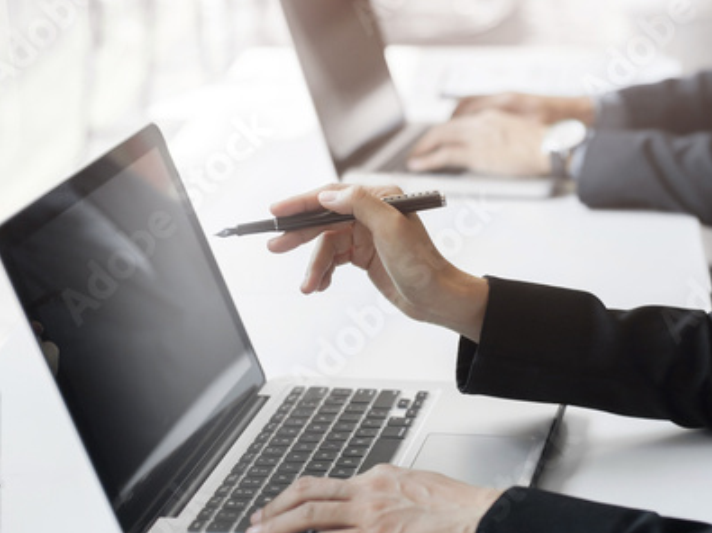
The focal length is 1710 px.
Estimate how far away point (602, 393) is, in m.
1.065
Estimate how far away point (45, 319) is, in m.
0.900
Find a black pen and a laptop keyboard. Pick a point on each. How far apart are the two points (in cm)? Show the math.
Black pen: at (334, 216), depth ~ 107.0 cm
Laptop keyboard: at (310, 449), depth ~ 100.7 cm
Gap across the image ~ 14.0 cm
Depth gap = 107.0 - 100.7 = 6.3 cm
Straight-line distance = sqrt(gap across the image**2 + depth gap**2) = sqrt(14.0**2 + 6.3**2) = 15.4 cm
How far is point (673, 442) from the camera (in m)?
1.051
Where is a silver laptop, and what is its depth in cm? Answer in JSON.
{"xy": [211, 380], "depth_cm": 103.9}
